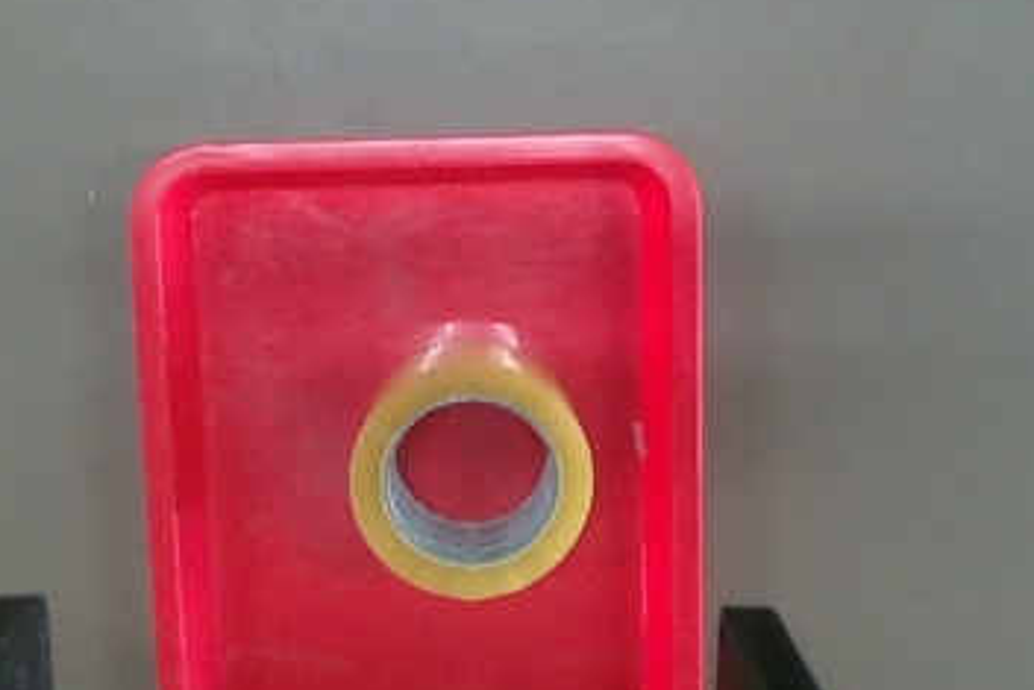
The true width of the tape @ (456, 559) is 11.3 cm.
